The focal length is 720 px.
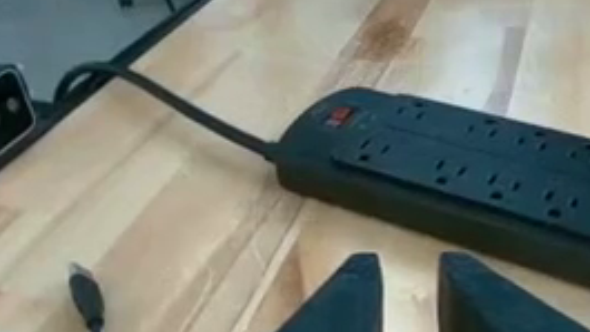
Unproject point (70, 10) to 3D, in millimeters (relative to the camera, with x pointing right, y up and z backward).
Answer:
(-907, 638, -3067)

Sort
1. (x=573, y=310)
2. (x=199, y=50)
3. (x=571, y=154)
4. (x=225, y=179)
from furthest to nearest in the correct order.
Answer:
(x=199, y=50), (x=225, y=179), (x=571, y=154), (x=573, y=310)

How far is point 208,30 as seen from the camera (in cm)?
62.6

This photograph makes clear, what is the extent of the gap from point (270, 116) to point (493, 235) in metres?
0.19

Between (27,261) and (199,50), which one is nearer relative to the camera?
(27,261)

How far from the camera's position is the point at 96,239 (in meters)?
0.40

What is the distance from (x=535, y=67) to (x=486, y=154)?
16.7 centimetres

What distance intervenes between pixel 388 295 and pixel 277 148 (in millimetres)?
116

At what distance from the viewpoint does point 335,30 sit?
60.0cm

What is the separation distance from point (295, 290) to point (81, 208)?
0.481 feet

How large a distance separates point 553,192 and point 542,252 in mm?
33

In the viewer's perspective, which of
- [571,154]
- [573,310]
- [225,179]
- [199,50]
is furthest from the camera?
[199,50]

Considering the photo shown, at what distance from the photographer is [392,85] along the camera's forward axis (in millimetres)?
514

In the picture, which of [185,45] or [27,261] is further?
[185,45]

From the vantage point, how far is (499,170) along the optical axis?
37.0cm

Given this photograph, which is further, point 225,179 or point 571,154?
point 225,179

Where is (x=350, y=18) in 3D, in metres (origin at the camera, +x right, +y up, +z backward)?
(0.049, 0.126, -0.620)

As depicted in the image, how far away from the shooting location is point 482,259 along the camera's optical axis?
35.7 cm

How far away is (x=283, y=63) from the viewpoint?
0.56 meters

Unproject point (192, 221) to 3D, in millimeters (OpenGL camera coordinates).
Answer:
(-54, -30, -405)

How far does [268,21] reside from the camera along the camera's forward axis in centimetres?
63.0

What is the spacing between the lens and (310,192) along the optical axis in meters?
0.41
